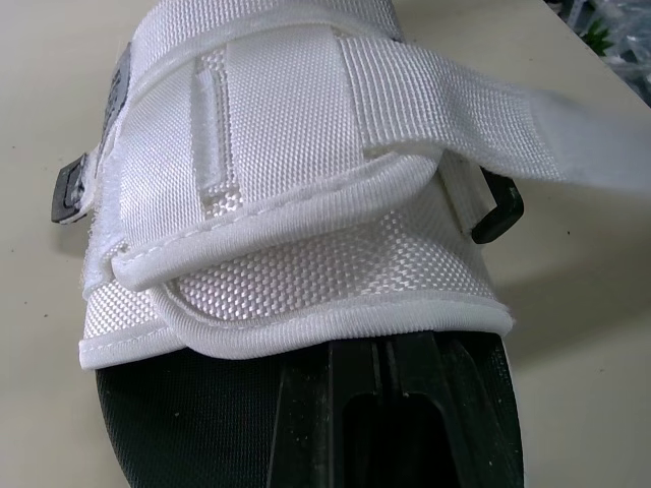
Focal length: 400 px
<question>How far from the camera would you say the spot at (296, 265) is?</question>
<answer>6.8 centimetres.</answer>
<question>How far from the camera would you say the spot at (143, 118) is?</question>
<answer>8.7 centimetres.</answer>
<question>How far from the camera would you say the spot at (130, 313) is?</question>
<answer>8.6 centimetres.</answer>
<question>How far from the camera would you say the spot at (225, 34) is?</question>
<answer>8.1 centimetres.</answer>
<question>How far from the camera would you say the spot at (442, 122) is?</question>
<answer>6.9 centimetres.</answer>
